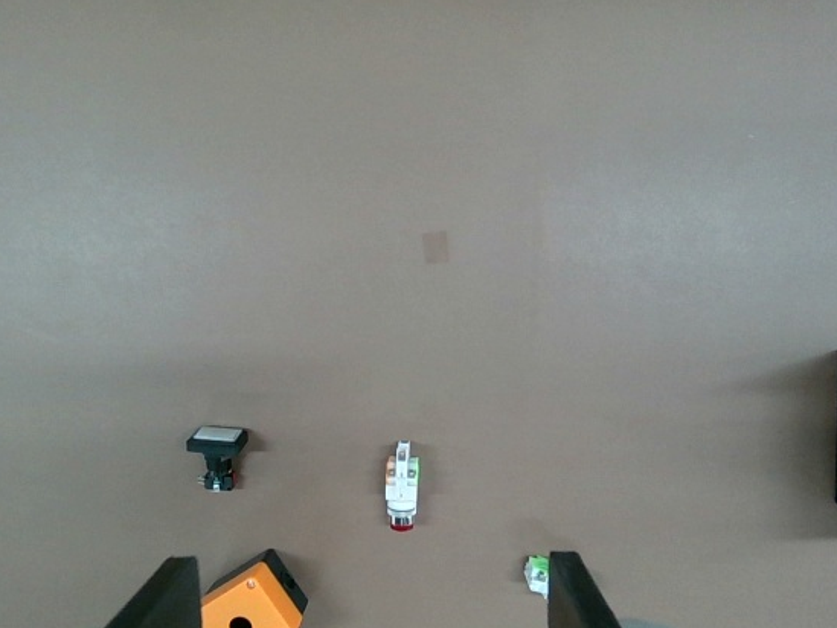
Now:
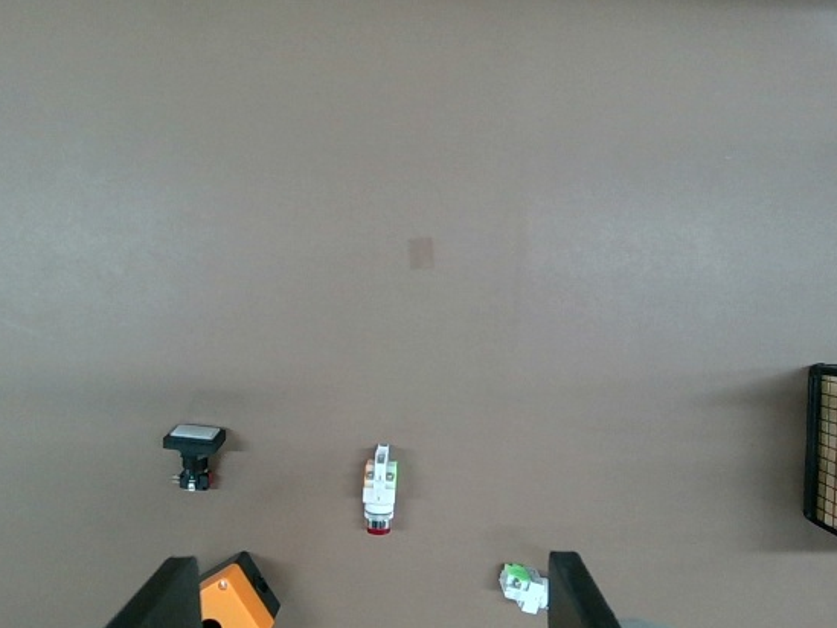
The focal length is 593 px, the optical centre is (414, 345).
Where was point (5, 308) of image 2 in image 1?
[27, 317]
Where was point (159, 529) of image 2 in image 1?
[186, 529]
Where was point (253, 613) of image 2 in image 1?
[282, 610]
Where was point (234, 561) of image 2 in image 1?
[260, 559]
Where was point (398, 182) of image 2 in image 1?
[410, 176]
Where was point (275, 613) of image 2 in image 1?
[303, 609]
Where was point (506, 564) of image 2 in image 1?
[531, 557]
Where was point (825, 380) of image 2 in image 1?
out of view
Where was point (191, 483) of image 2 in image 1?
[216, 484]
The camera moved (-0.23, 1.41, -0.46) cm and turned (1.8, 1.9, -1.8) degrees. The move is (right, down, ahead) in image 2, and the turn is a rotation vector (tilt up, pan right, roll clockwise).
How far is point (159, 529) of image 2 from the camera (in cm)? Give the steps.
Same point in image 1: (186, 529)
Lens distortion: small
Corrected for the turn = (186, 529) rotated by (-1.8, -1.9, 1.8) degrees = (155, 545)
Shift in y = 545 − 529 = 16 px
Pixels from centre = 545 − 345 = 200 px
Depth = (focal length × move down − pixels from centre × move ahead) ÷ shift = (593 × 1.41 − 200 × (-0.46)) ÷ 16 = (836.13 − (-92)) ÷ 16 = 928.13 ÷ 16 = 58.0 cm
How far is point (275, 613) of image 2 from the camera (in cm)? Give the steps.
Same point in image 1: (303, 609)
Lens distortion: small
Corrected for the turn = (303, 609) rotated by (-1.8, -1.9, 1.8) degrees = (272, 630)
Shift in y = 630 − 613 = 17 px
Pixels from centre = 630 − 345 = 285 px
Depth = (focal length × move down − pixels from centre × move ahead) ÷ shift = (593 × 1.41 − 285 × (-0.46)) ÷ 17 = (836.13 − (-131.1)) ÷ 17 = 967.23 ÷ 17 = 56.9 cm
